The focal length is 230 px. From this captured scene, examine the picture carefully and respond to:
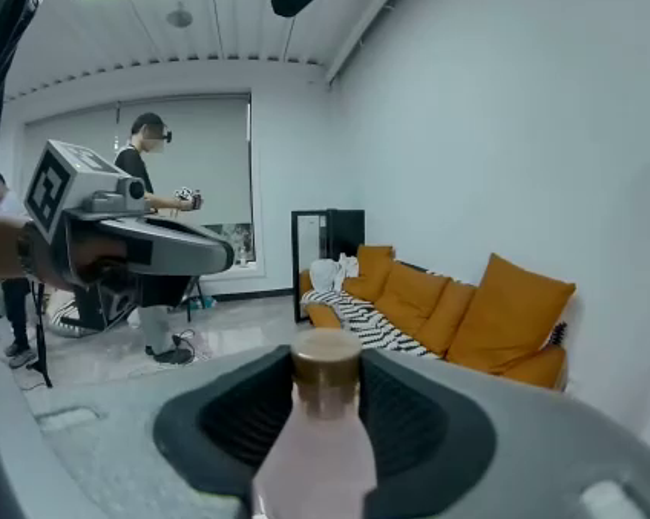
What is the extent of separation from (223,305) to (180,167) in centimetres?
193.2

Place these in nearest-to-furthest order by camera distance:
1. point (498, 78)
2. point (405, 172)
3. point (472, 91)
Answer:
point (498, 78), point (472, 91), point (405, 172)

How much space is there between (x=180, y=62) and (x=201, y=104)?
65.7 cm

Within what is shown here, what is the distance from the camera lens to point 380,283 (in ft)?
5.74

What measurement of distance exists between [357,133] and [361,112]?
23.7 cm

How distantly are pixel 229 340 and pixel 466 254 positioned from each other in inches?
80.38

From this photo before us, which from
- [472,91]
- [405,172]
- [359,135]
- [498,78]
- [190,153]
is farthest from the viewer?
[190,153]

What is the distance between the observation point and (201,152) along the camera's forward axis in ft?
8.72

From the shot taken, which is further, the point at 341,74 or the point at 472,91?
the point at 341,74

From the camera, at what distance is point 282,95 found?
2.59m

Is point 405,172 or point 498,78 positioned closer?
point 498,78

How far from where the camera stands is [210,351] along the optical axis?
1.83 metres

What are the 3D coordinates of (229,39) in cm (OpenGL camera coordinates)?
(-108.9, 247.3, -180.0)

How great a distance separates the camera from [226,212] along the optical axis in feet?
9.61

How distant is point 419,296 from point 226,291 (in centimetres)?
246.2

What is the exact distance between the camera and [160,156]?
249.7cm

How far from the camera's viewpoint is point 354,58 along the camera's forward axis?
2.09m

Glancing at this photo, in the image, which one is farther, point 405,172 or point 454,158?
point 405,172

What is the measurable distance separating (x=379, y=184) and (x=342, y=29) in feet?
6.05

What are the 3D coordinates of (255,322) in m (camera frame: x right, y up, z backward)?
(-0.743, -0.683, -2.392)

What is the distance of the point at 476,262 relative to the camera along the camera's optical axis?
1148 mm

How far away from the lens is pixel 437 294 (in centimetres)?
120.5

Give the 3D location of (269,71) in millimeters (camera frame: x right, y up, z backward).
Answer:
(-746, 2498, -2428)
